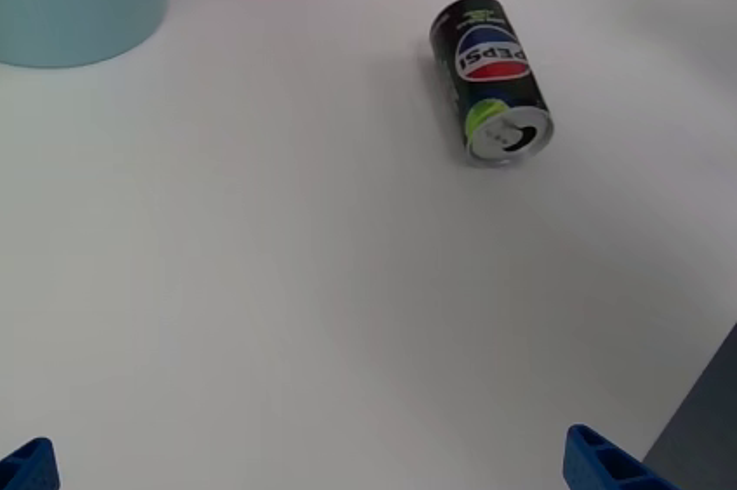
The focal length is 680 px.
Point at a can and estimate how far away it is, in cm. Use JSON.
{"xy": [497, 103], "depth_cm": 39.0}
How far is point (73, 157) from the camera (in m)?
0.369
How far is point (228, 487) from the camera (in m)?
0.286
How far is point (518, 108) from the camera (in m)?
0.387
